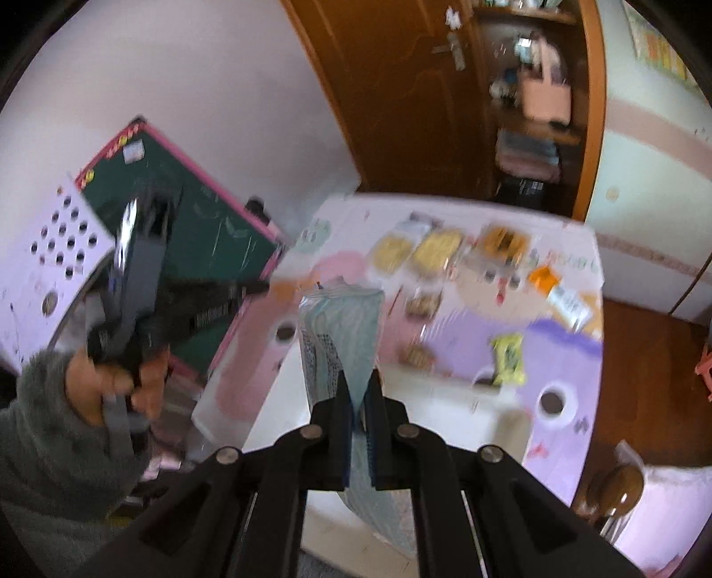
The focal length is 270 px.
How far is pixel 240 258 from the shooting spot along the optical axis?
757mm

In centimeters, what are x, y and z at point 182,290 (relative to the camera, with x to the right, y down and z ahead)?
(-16.4, -1.5, 21.9)

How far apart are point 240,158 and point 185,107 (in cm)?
35.0

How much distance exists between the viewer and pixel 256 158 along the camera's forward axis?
1.024 metres

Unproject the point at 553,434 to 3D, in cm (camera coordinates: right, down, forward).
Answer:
(25.8, 16.7, 25.8)

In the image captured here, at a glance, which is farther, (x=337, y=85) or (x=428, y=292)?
(x=337, y=85)

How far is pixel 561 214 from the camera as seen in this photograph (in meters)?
0.784

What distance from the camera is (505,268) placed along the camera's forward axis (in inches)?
14.97

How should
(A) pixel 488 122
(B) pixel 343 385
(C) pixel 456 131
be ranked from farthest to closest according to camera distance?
(C) pixel 456 131, (A) pixel 488 122, (B) pixel 343 385

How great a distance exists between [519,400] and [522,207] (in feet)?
3.371

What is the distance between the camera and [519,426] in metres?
0.249

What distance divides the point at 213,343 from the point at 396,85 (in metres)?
1.414

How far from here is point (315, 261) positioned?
57.1 cm

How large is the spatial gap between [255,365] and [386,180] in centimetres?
158.2

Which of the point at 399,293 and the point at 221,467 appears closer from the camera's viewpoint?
the point at 221,467

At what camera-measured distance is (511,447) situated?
9.59 inches

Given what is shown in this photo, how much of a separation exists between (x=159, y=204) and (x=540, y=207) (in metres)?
1.276

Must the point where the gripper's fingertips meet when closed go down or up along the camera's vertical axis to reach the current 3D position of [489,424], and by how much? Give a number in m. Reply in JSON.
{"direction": "down", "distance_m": 0.117}

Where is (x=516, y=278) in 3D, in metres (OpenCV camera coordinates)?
(0.267, -0.047, 0.397)

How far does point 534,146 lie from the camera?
2.769 ft

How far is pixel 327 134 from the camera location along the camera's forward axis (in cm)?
134.7

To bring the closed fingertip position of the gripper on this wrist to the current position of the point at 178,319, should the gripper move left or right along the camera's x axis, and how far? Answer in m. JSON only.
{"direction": "left", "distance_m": 0.112}

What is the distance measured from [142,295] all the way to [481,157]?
1.566m

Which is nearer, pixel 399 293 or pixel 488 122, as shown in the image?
pixel 399 293

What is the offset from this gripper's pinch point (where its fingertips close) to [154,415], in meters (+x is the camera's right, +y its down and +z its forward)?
(-0.168, 0.054, 0.035)

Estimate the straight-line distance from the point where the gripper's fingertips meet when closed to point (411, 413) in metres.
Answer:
0.250

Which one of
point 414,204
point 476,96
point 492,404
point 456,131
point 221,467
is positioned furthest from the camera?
point 456,131
